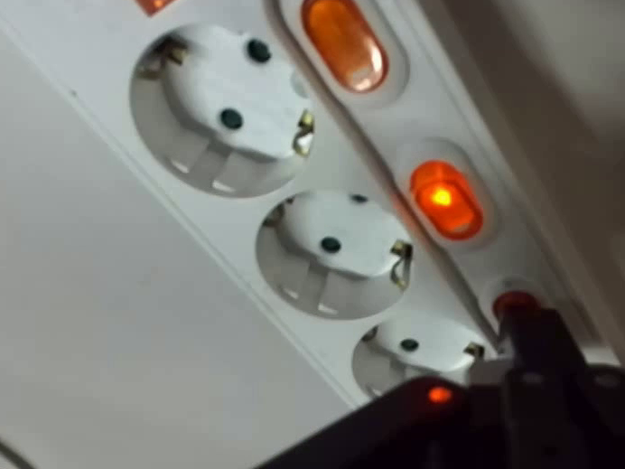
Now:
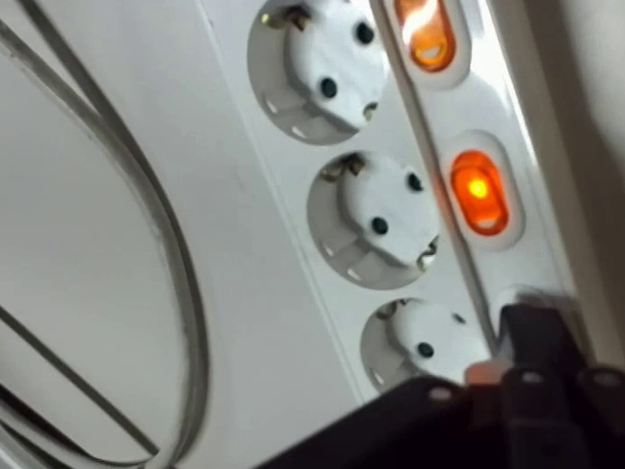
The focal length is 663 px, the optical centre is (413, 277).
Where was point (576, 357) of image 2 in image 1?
on the gripper
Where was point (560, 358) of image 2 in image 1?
on the gripper
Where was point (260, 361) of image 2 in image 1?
out of view
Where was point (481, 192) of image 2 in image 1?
moved
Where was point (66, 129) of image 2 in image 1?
out of view
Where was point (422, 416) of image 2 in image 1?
on the gripper
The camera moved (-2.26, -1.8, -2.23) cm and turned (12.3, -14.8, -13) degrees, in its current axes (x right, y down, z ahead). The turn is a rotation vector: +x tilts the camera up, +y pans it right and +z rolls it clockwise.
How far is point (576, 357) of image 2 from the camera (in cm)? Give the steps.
Same point in image 1: it moves with the camera, so can't triangulate
Depth ≈ 14.0 cm
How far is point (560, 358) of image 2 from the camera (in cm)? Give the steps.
Same point in image 1: it moves with the camera, so can't triangulate
Depth ≈ 13.9 cm
